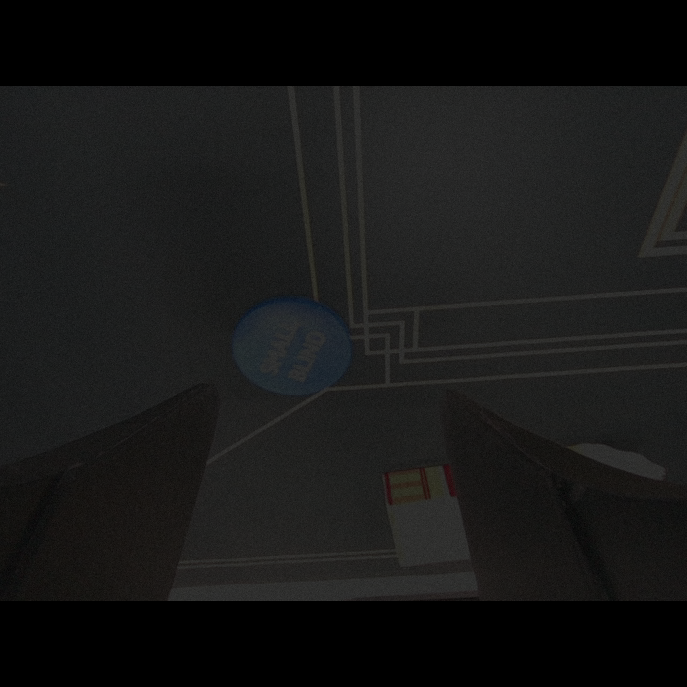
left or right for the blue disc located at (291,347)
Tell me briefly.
Hmm, left.
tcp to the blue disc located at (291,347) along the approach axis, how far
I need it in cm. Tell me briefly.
I'd say 2.8 centimetres.
